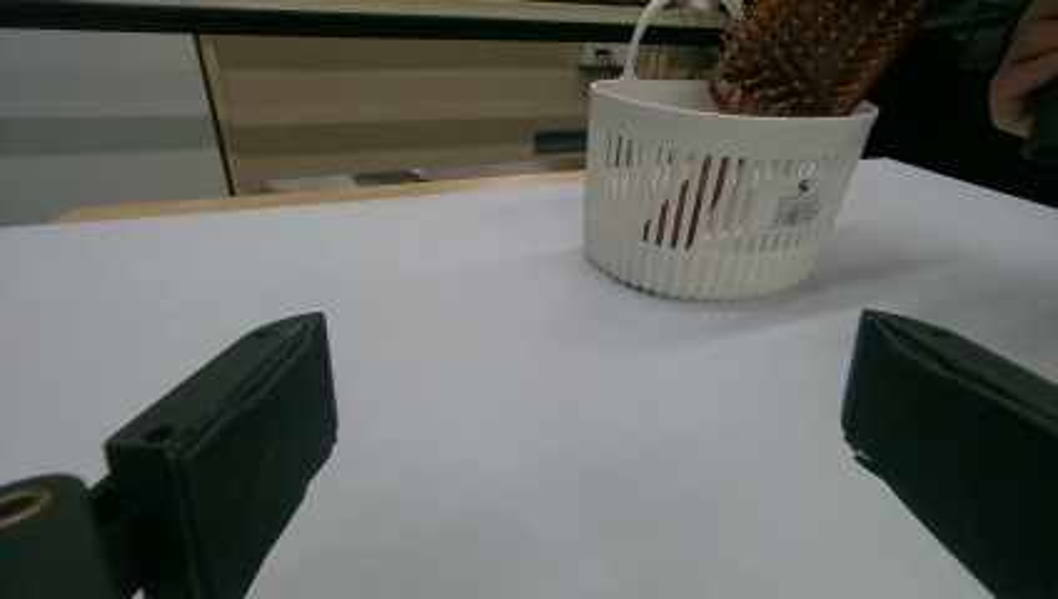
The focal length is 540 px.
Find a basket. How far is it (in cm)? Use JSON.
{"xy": [714, 193], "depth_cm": 26.5}
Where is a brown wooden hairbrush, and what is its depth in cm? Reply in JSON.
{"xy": [809, 48], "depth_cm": 29.3}
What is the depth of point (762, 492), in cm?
18.6
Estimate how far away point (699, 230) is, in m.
0.277
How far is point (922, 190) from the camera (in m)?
0.507
